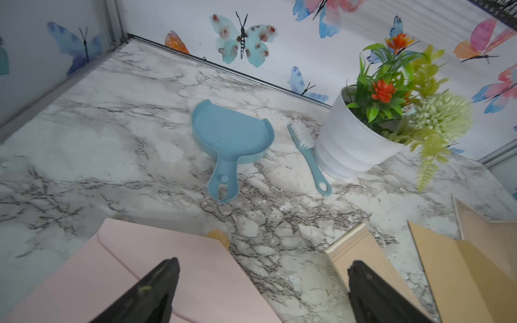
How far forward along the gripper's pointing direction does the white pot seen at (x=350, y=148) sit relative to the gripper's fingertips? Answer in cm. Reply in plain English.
Along where the gripper points, the separation between its tips and the white pot seen at (x=350, y=148) is 18.7 cm.

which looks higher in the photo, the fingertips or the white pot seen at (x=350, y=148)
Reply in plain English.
In the photo, the white pot seen at (x=350, y=148) appears higher than the fingertips.

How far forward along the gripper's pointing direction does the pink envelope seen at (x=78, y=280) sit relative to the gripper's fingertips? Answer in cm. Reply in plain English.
Along where the gripper points, the separation between its tips and the pink envelope seen at (x=78, y=280) is 3.8 cm.

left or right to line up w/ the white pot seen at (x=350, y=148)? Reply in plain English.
The white pot seen at (x=350, y=148) is positioned to the gripper's right.

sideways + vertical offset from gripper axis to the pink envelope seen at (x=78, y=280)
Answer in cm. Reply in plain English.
In the gripper's frame, pointing the fingers straight at the pink envelope seen at (x=78, y=280) calls for a shift of 16.4 cm left and 7.2 cm down.

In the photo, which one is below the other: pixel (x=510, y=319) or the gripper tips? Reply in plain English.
In the photo, pixel (x=510, y=319) is below the gripper tips.

